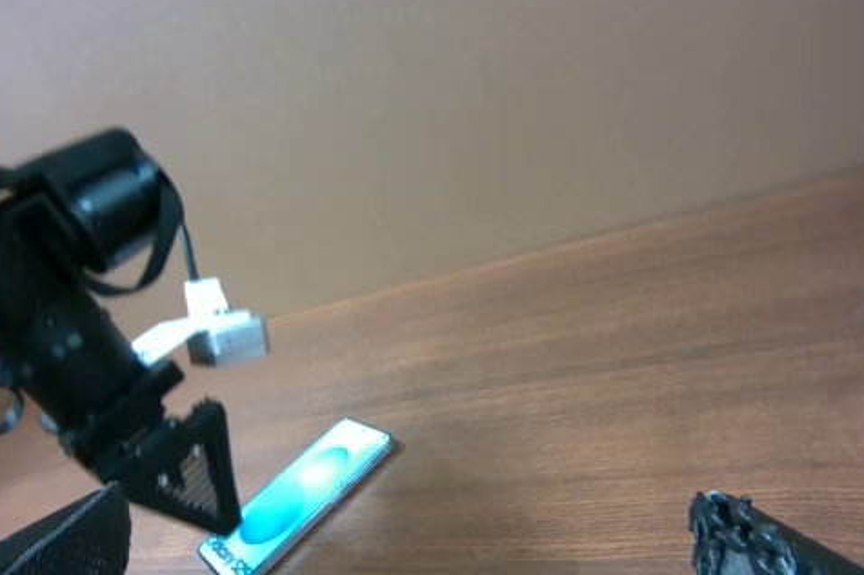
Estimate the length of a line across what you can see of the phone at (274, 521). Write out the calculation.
Actual size: about 14.2 cm
Edges: (217, 573), (377, 430)
Size in pixels = sqrt((377 - 217)^2 + (573 - 430)^2) = 215 px
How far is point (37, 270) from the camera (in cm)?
29.3
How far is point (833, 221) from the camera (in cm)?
45.5
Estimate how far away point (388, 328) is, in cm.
60.8
